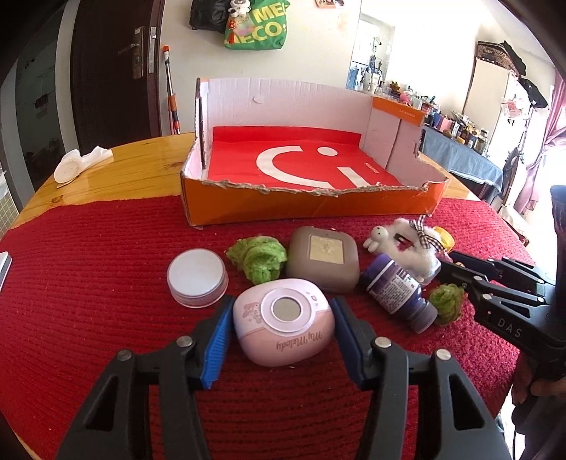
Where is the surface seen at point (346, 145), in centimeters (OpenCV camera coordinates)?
(11.2, -17.8, 34.5)

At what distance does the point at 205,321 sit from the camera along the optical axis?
9.0cm

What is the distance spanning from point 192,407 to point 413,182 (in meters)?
0.32

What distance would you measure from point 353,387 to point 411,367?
0.04 metres

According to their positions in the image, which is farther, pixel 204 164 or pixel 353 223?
pixel 204 164

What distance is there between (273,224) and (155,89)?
0.96m

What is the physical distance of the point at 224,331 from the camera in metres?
0.09

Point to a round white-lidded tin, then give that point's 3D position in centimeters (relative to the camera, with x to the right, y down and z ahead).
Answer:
[197, 278], at (-5.1, 1.9, 12.1)

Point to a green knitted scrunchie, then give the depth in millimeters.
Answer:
(256, 258), 123 millimeters

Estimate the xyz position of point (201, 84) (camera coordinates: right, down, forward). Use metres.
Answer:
(-0.082, -0.162, 0.162)

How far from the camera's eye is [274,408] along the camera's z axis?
0.09 m

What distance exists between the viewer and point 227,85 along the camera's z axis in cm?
24.2

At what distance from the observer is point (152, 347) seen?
97mm

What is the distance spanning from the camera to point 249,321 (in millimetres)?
95

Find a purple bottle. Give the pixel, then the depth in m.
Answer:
(398, 290), 0.115 m

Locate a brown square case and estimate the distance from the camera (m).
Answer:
(324,258), 0.133 m

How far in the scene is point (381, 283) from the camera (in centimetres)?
12.1

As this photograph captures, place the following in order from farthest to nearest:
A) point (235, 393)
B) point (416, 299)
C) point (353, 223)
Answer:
point (353, 223) > point (416, 299) > point (235, 393)

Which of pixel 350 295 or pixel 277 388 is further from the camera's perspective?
pixel 350 295

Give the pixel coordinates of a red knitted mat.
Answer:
(88, 283)

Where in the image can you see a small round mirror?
[283, 326]

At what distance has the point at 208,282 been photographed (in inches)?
4.74

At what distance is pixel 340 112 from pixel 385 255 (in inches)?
11.41
